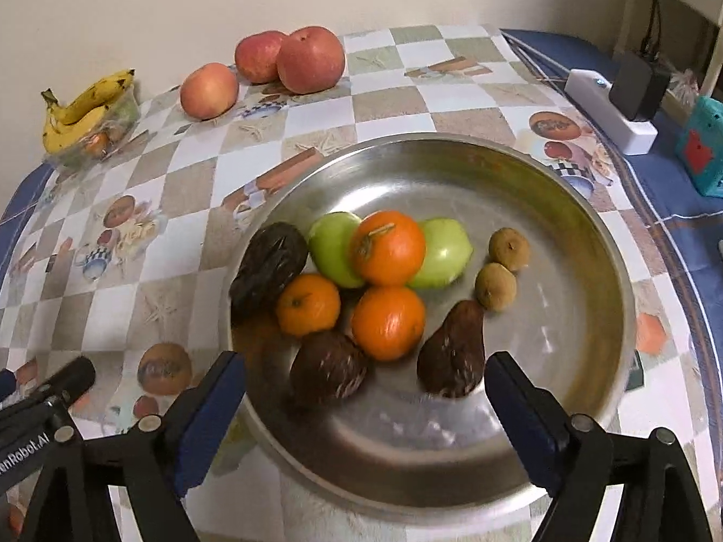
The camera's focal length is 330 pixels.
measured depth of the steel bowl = 15.3 cm
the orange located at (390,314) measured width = 3.6 cm
